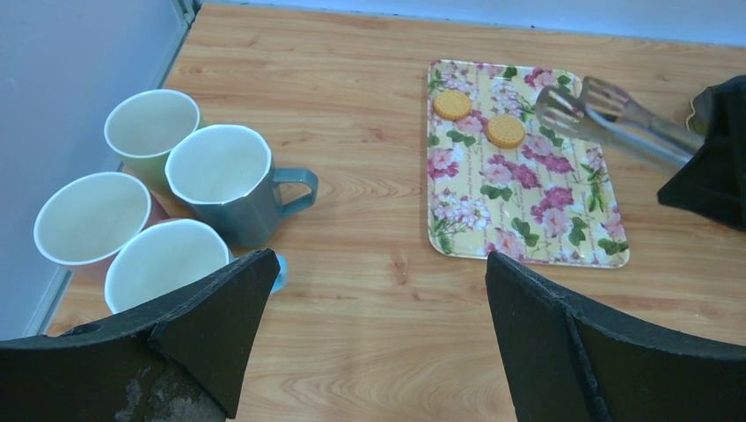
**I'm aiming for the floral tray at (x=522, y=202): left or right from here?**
right

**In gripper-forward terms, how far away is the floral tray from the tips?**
about 20.2 cm

